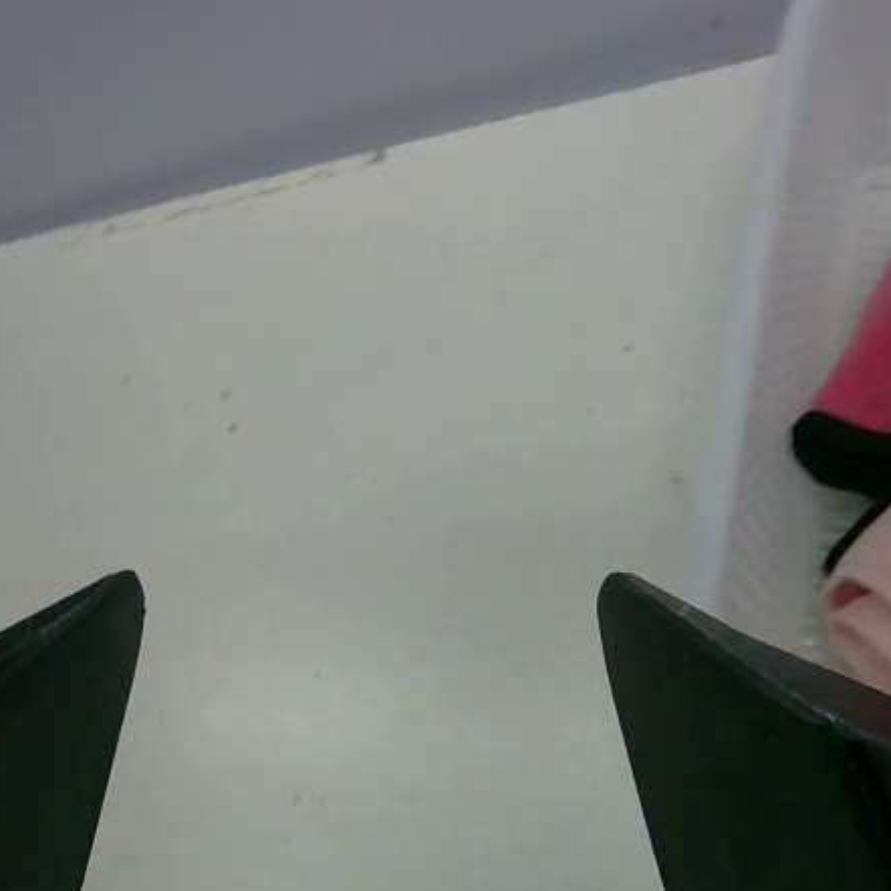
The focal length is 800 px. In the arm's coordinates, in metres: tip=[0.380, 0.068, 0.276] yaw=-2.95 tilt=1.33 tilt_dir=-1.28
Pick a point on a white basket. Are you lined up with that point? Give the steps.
White basket: pixel (887, 105)
Spot straight below the gripper: (589, 753)
Offset right in the picture ≈ 0.185 m
Offset up in the picture ≈ 0.290 m
Picture right, in the arm's axes = (cos(yaw), sin(yaw)) = (cos(-2.95), sin(-2.95)) = (-0.982, -0.190)
Picture up, in the arm's axes = (-sin(yaw), cos(yaw)) = (0.190, -0.982)
Move = offset right · picture right + offset up · picture up = 0.185 · (-0.982, -0.190) + 0.290 · (0.190, -0.982) = (-0.127, -0.320) m
Goal = tip + move = (0.380, 0.068) + (-0.127, -0.320) = (0.253, -0.252) m
Length of the move = √((-0.127)² + (-0.320)²) = 0.344 m
Lined up (within 0.02 m)? 0.344 ≥ 0.02, so no
